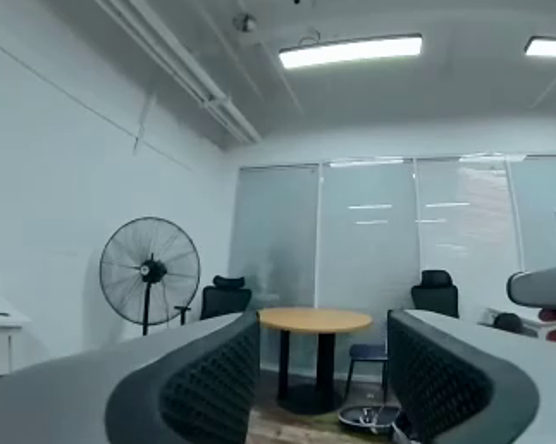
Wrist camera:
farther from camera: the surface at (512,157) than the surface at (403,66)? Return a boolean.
False
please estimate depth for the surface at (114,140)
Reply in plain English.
2.37m or so.
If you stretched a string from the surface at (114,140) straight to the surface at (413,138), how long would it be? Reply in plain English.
About 3.60m, straight-line.
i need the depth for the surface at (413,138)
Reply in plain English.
The depth is 3.13m.
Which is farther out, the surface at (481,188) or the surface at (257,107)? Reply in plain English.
The surface at (257,107), I'd say.
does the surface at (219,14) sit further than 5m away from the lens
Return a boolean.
False
